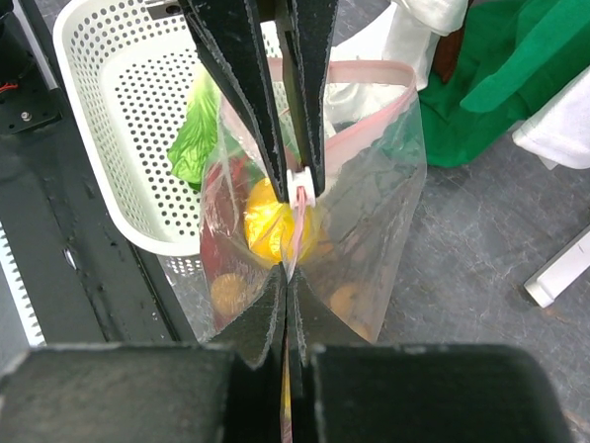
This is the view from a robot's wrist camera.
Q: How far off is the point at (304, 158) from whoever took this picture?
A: 14.8 cm
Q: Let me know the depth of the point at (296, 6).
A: 11.4 cm
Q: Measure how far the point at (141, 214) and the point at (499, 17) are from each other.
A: 56.0 cm
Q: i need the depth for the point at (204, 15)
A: 10.9 cm
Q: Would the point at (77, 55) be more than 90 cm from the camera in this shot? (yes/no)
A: No
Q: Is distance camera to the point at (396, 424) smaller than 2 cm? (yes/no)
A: No
